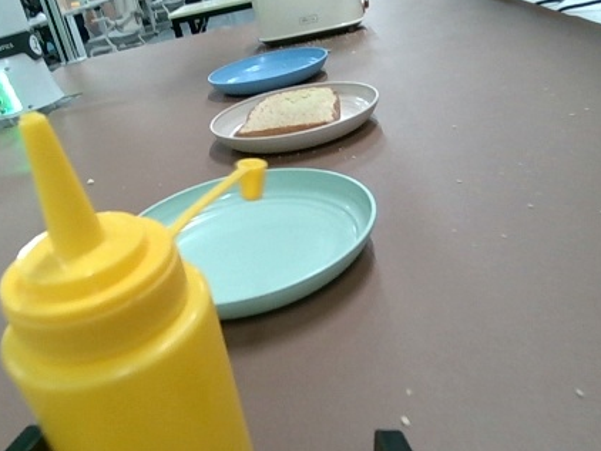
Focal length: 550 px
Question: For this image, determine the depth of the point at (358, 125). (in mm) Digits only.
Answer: 598

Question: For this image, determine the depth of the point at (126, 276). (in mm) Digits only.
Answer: 101

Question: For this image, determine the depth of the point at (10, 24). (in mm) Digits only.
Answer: 1003

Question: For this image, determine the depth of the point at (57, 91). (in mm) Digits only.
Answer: 1100

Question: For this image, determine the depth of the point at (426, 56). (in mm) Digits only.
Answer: 865

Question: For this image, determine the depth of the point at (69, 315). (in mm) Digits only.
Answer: 95

